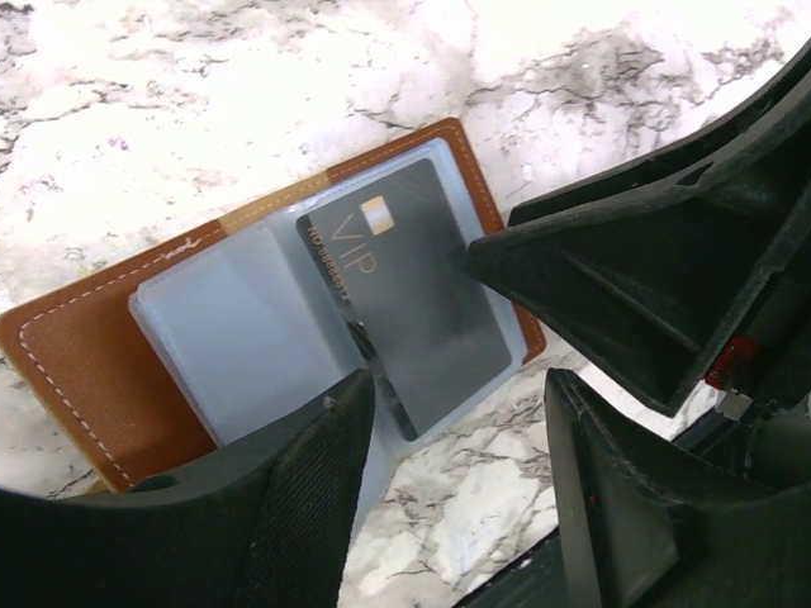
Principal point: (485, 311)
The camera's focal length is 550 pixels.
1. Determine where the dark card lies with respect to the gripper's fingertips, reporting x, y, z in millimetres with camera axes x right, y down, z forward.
-26, -41, 32
